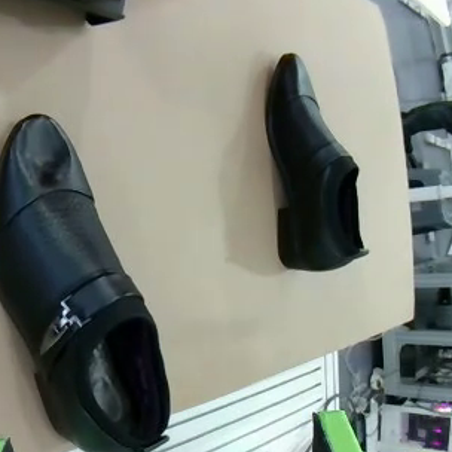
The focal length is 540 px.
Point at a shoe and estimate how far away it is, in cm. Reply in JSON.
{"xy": [82, 318], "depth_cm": 36.9}
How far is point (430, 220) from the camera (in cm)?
237.3
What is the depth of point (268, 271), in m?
0.636
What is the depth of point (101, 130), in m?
0.476
